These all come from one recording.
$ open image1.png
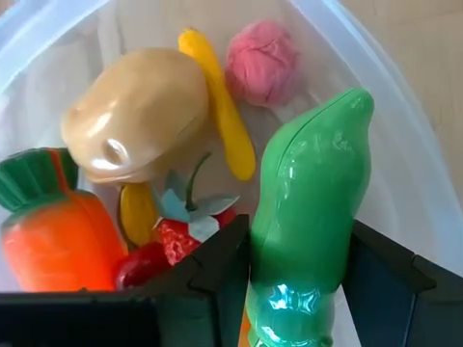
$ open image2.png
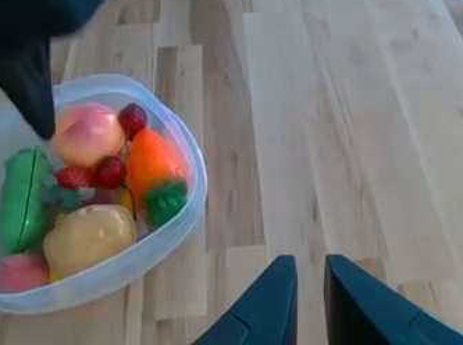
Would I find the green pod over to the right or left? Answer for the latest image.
Left
